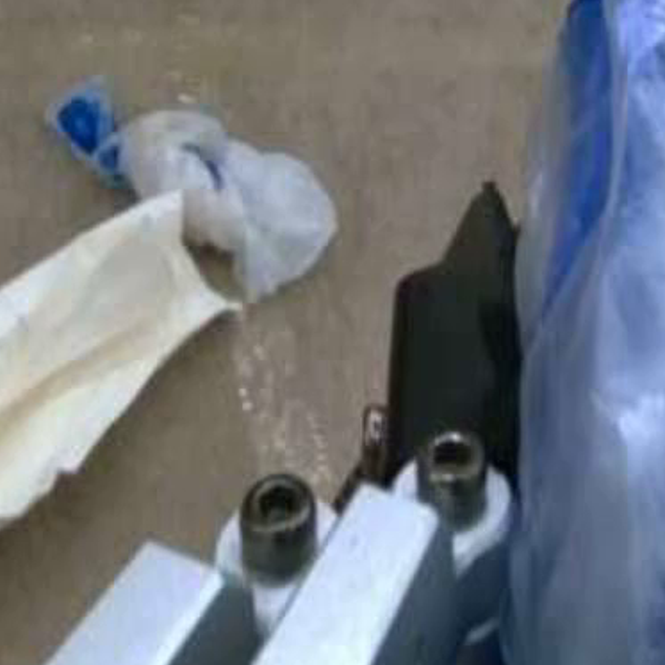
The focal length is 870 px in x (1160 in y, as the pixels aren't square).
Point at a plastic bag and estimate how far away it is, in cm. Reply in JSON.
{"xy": [257, 204], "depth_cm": 56.7}
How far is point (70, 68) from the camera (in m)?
0.621
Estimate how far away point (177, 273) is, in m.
0.521
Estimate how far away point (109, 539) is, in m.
0.451
